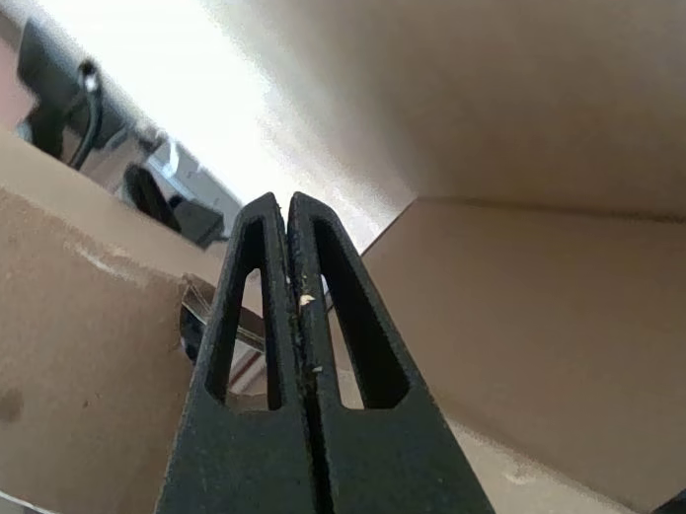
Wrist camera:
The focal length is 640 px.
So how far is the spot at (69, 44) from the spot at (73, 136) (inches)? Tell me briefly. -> It comes to 9.8 inches.
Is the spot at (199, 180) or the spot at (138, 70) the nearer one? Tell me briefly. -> The spot at (138, 70).
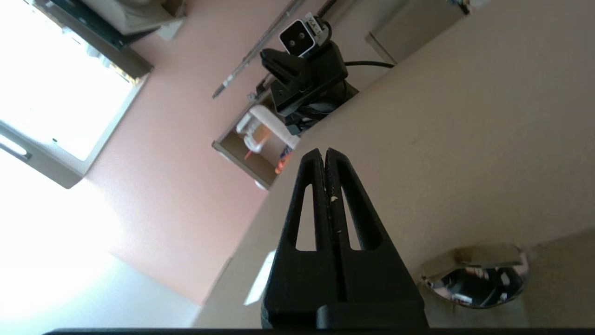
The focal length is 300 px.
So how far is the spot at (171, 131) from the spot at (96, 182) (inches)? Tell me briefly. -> It comes to 28.6 inches.
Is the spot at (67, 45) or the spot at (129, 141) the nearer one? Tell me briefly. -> The spot at (67, 45).
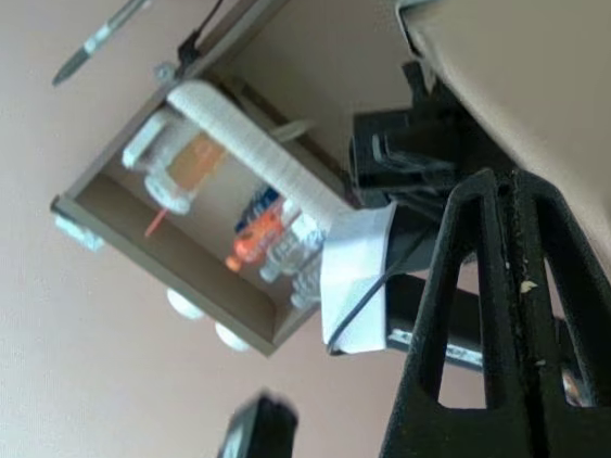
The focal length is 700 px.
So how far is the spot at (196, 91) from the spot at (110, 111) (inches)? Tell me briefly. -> It comes to 17.7 inches.
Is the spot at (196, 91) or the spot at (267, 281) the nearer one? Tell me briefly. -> The spot at (196, 91).
